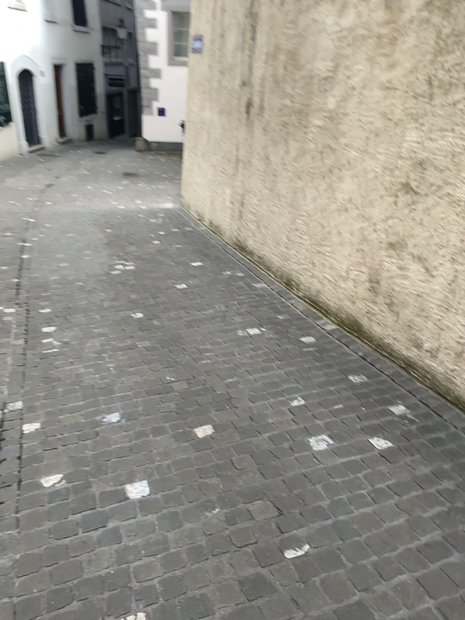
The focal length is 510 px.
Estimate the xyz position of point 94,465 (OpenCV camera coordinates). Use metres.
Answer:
(-0.63, 0.74, 2.35)

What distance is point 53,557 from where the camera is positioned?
1847mm

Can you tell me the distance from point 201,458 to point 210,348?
4.08 ft

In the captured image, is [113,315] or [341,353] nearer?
[341,353]

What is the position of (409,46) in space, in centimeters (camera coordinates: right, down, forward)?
(96, -139, 277)

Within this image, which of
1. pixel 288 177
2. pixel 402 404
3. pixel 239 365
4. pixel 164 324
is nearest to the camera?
pixel 402 404

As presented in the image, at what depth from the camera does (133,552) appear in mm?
1850

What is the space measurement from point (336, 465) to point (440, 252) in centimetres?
119

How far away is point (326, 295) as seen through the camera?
3900mm

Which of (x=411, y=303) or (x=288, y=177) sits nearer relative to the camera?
(x=411, y=303)

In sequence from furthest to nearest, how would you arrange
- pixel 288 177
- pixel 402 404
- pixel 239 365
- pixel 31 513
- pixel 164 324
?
pixel 288 177, pixel 164 324, pixel 239 365, pixel 402 404, pixel 31 513

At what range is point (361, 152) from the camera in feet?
10.9

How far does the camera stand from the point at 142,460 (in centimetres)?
238

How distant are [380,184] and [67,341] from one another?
241 centimetres

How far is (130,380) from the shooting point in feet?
10.3

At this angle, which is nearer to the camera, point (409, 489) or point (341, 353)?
point (409, 489)

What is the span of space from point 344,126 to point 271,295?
1649 mm

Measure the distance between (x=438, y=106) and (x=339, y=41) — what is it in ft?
4.05

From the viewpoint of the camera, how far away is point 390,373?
308cm

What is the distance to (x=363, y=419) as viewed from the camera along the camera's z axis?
263 cm

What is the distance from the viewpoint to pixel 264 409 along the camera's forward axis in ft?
9.09

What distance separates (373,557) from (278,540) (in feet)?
1.09

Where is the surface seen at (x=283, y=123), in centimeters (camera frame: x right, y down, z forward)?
(45, -157, 448)
